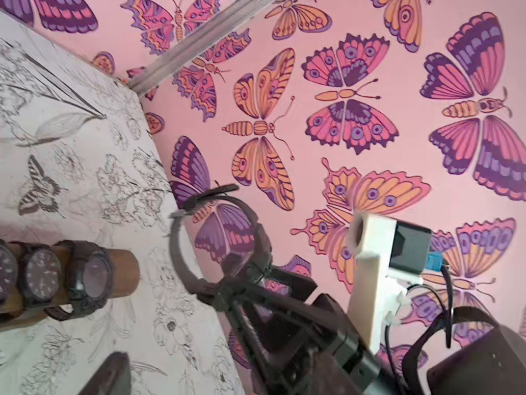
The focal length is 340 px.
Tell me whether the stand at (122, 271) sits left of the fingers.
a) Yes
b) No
a
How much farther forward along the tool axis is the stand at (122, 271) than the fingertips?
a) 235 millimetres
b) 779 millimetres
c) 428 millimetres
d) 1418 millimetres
a
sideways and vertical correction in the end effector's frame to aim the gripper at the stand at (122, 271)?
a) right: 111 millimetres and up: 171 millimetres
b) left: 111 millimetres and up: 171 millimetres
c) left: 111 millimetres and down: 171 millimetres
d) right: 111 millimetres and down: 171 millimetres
c
